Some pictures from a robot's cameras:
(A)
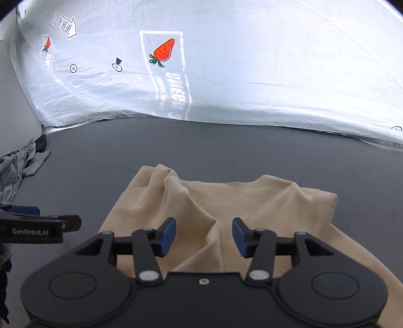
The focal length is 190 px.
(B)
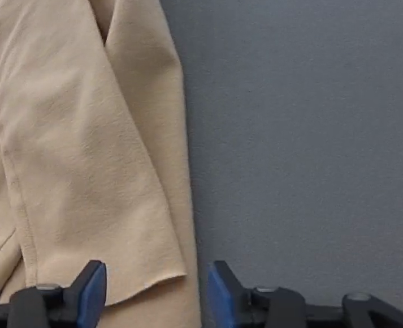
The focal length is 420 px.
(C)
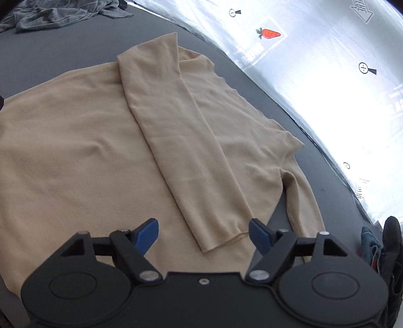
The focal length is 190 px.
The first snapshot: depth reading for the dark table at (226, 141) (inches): 12.4
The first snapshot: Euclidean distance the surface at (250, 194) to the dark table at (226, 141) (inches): 4.8
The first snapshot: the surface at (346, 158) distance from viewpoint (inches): 9.8
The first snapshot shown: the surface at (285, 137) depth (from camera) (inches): 11.9
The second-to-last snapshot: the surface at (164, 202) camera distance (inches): 8.1
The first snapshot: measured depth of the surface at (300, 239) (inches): 3.1
